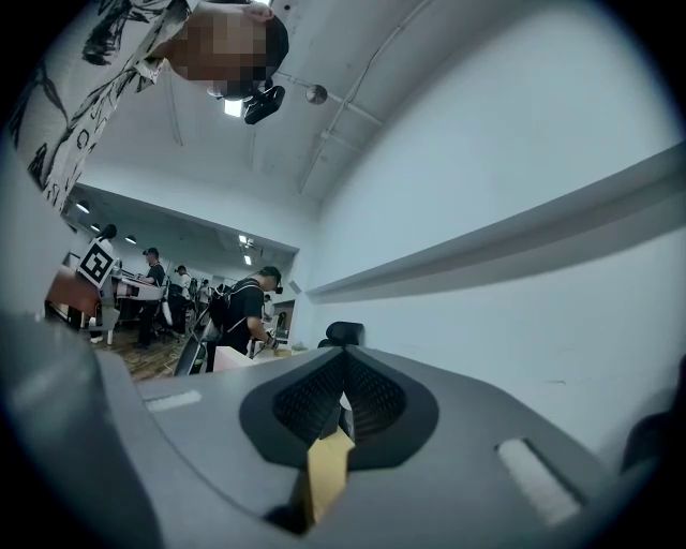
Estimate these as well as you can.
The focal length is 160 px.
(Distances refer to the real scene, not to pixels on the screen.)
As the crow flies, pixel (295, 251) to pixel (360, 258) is 1.69 metres.
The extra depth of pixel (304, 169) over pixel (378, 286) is 1.24 metres.
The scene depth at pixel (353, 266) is 1.16 metres.
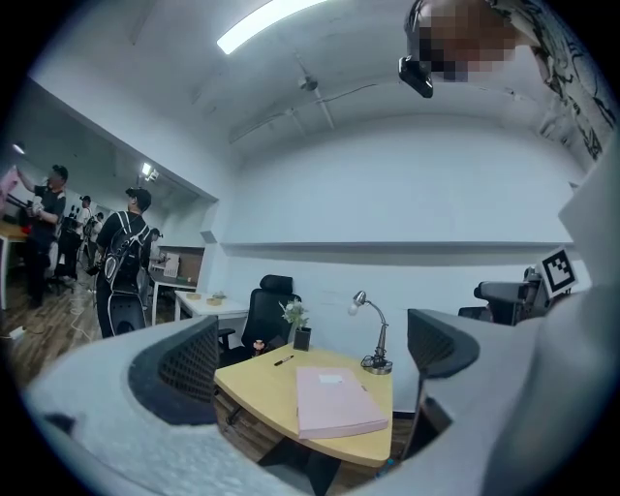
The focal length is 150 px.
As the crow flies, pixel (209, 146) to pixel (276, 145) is 1.04 metres.
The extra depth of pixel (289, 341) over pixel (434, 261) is 0.26 metres.
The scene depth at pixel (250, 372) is 0.45 metres.
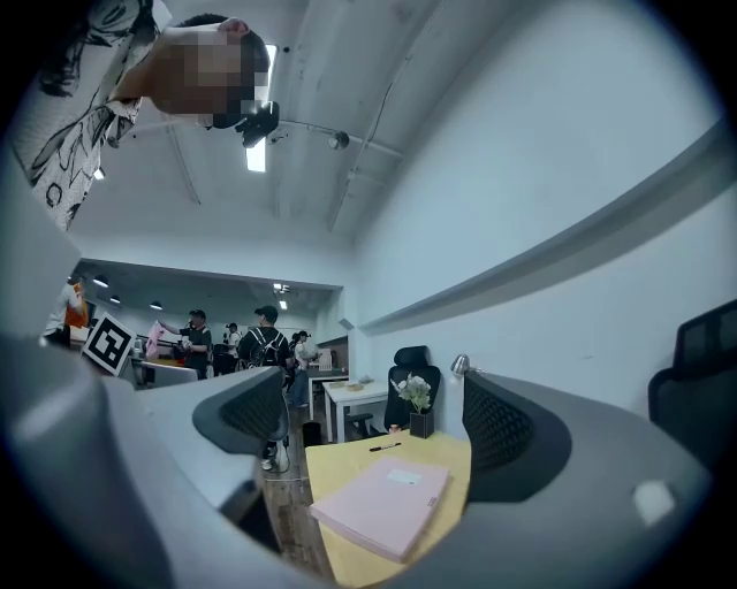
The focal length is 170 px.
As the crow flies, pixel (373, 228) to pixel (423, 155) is 1.08 metres.
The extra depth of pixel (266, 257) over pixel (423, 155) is 1.05 metres.
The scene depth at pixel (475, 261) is 0.84 metres.
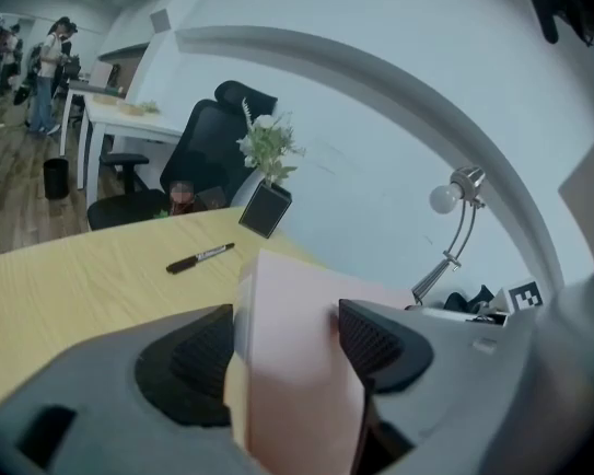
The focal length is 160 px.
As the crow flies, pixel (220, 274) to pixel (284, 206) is 0.21 metres.
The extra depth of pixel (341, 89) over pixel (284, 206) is 0.23 metres.
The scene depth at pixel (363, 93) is 0.59 metres.
